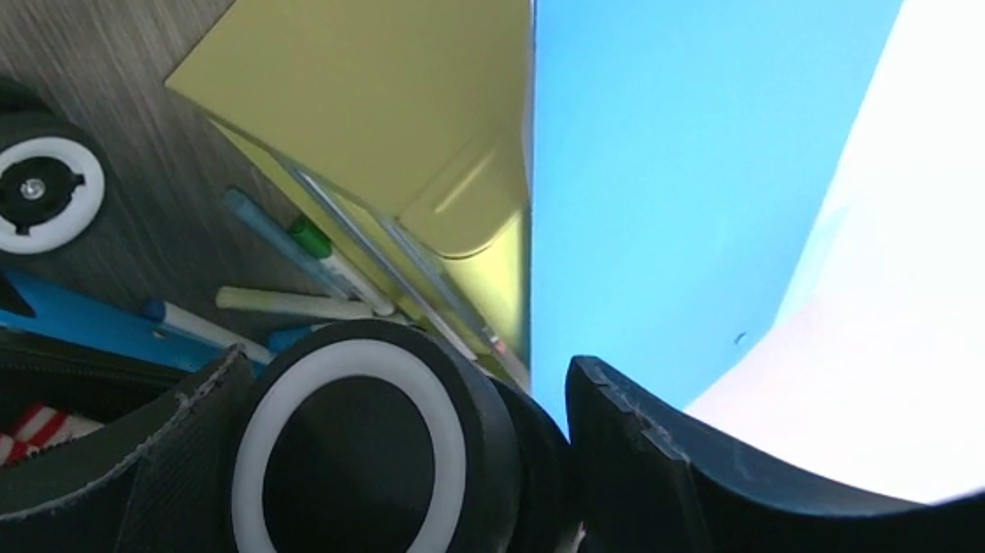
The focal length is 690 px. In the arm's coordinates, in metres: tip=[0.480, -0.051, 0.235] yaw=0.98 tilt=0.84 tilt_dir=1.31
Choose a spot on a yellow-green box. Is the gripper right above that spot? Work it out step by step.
Yellow-green box: pixel (378, 55)
Going straight down, the gripper lands at: (61, 138)
Offset right in the image: about 0.096 m
Offset up in the image: about 0.021 m
Image right, in the arm's axes = (cos(yaw), sin(yaw)) = (cos(0.98), sin(0.98)) = (0.557, 0.830)
Image up, in the arm's axes = (-sin(yaw), cos(yaw)) = (-0.830, 0.557)
Move = offset right * image right + offset up * image up = 0.096 * (0.557, 0.830) + 0.021 * (-0.830, 0.557) = (0.036, 0.091) m
New position = tip + move = (0.480, -0.051) + (0.036, 0.091) = (0.516, 0.040) m
Distance to move = sqrt(0.036^2 + 0.091^2) = 0.098 m
Lined up (within 0.02 m)? 0.098 >= 0.02, so no
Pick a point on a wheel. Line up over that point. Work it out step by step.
Wheel: pixel (352, 476)
Going straight down, the gripper lands at: (61, 138)
Offset right in the image: about -0.036 m (as if seen from straight overhead; perspective puts the point's pixel right of the landing spot)
Offset up in the image: about 0.016 m (as if seen from straight overhead; perspective puts the point's pixel below the landing spot)
Image right, in the arm's axes = (cos(yaw), sin(yaw)) = (cos(0.98), sin(0.98)) = (0.557, 0.830)
Image up, in the arm's axes = (-sin(yaw), cos(yaw)) = (-0.830, 0.557)
Move = offset right * image right + offset up * image up = -0.036 * (0.557, 0.830) + 0.016 * (-0.830, 0.557) = (-0.033, -0.021) m
New position = tip + move = (0.480, -0.051) + (-0.033, -0.021) = (0.447, -0.072) m
Distance to move = sqrt((-0.033)^2 + (-0.021)^2) = 0.039 m
Lined up to begin with (within 0.02 m)? 0.039 >= 0.02, so no
